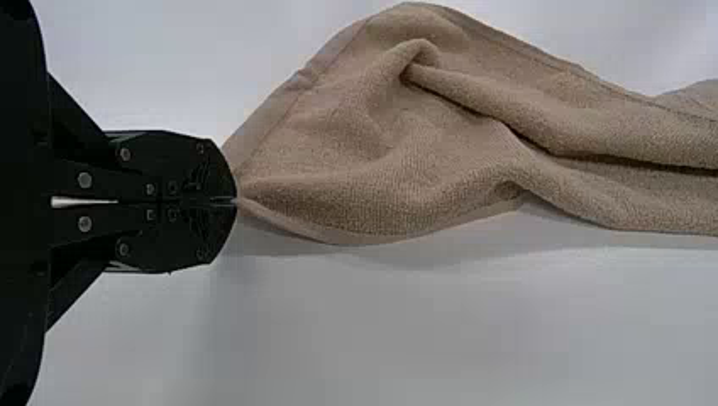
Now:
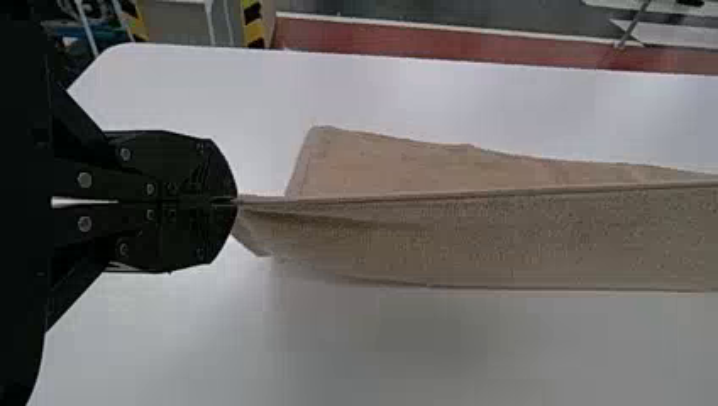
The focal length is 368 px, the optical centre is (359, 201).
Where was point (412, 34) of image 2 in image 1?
out of view
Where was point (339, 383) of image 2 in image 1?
[263, 355]
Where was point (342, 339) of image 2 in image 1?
[278, 295]
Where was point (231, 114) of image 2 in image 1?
[185, 22]
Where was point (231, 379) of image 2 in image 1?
[115, 341]
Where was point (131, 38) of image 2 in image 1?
out of view
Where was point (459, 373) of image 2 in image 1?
[440, 352]
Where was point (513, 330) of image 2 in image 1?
[527, 297]
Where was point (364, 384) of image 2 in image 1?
[298, 360]
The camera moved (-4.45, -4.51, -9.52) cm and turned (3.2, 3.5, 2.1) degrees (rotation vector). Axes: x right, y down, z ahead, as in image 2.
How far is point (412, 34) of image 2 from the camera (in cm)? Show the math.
Same point in image 1: out of view, so can't triangulate
Depth by eye ~ 281.2 cm
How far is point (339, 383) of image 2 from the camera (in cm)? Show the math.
Same point in image 1: (263, 355)
Lens distortion: small
Corrected for the turn = (263, 355) rotated by (-3.2, -3.5, -2.1) degrees = (242, 387)
Parallax in x = 242 - 339 = -97 px
Pixels from centre = 242 - 359 = -117 px
Depth = (focal length * move right - pixels from centre * move ahead) / parallax = (368 * (-4.45) - (-117) * (-9.52)) / (-97) = (-1637.6 - 1113.84) / (-97) = -2751.44 / (-97) = 28.4 cm
